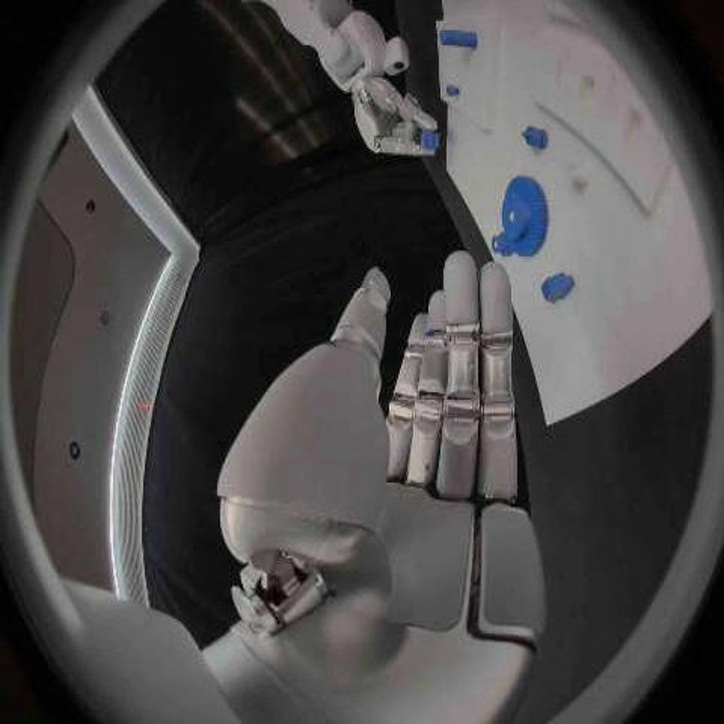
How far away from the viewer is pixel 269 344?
2.743 ft

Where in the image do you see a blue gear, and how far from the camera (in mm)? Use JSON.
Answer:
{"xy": [521, 216], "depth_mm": 134}

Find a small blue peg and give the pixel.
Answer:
(555, 285)

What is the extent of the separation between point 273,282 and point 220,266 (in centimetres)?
63.3

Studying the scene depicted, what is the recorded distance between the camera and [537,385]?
159 mm

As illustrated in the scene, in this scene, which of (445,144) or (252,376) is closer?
(445,144)

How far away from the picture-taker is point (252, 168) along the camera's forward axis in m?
1.03

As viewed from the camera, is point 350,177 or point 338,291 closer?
point 338,291

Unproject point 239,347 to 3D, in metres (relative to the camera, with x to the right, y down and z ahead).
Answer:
(-0.621, -0.055, 0.872)

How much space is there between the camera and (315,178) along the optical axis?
1146mm

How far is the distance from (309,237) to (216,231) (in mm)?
1059

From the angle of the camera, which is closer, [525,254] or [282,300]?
[525,254]

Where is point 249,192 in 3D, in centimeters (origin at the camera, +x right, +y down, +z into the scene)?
(-86.3, -99.3, 115.0)

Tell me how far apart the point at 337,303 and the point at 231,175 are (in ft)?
4.07

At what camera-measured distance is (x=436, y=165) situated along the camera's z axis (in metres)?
0.34

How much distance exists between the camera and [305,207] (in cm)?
111.0

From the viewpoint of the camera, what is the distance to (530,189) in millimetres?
118

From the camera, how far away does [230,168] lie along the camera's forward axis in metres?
0.99

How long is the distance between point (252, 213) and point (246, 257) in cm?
42.2
